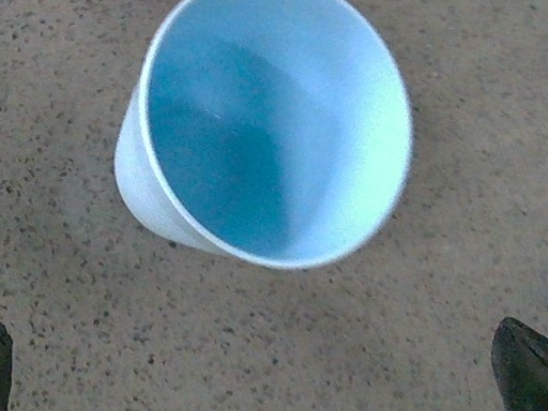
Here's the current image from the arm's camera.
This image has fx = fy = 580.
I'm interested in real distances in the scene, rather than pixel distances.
Input: Report the point-to-point distance between the point at (288, 149) and the point at (69, 9). No need to be exact.
Output: 4 inches.
Input: I want to know how far the point at (345, 166) is from the camera. No need to be exact.
Output: 7 inches.
Input: I need to know: is the point at (116, 127) over 4 inches from the camera? (Y/N)
Output: Y.
Input: Of the point at (332, 157) and the point at (347, 309), which one is farther from the camera?
Output: The point at (347, 309).
Input: How far does the point at (69, 9) lie from the point of view of this shot? No need to be exact.
Output: 8 inches.
Input: How far would I have to move to get from the point at (116, 127) to the point at (347, 309) in a straight line? No need to be exact.
Output: 5 inches.
Input: For this image, determine the depth of the point at (313, 127). No need to be exact.
Output: 7 inches.
Input: Need depth of the point at (288, 149) from the camera. No need to be exact.
Output: 8 inches.
